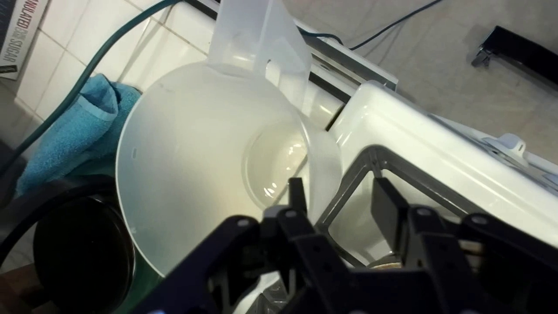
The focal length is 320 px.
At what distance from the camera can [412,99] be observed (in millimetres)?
1202

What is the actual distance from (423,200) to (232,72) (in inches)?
10.19

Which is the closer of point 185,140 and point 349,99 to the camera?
point 185,140

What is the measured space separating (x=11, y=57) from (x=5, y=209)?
1.155ft

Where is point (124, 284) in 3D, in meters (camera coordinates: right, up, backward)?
(-0.161, -0.129, -0.328)

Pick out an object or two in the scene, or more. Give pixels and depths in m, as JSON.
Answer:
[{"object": "translucent jug", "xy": [192, 165], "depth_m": 0.247}, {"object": "blue cloth", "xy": [72, 135], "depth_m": 0.361}, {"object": "sugar box", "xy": [21, 39], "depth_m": 0.491}, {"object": "dark stove grate", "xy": [418, 179], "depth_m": 0.334}]

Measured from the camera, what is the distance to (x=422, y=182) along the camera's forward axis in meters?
0.333

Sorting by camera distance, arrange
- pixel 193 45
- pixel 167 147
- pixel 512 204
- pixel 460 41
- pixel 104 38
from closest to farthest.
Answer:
pixel 167 147 → pixel 512 204 → pixel 193 45 → pixel 104 38 → pixel 460 41

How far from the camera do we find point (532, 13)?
42.44 inches

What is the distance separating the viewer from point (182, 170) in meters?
0.239

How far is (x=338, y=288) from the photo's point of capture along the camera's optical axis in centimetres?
7.8

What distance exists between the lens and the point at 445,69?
1164 millimetres

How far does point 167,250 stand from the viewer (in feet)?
0.704

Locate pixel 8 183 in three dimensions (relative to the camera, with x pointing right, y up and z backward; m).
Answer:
(-0.419, -0.037, -0.492)

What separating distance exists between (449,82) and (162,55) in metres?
1.071

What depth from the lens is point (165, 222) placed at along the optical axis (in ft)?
0.731

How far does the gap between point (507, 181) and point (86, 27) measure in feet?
1.890

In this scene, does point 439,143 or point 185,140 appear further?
point 439,143
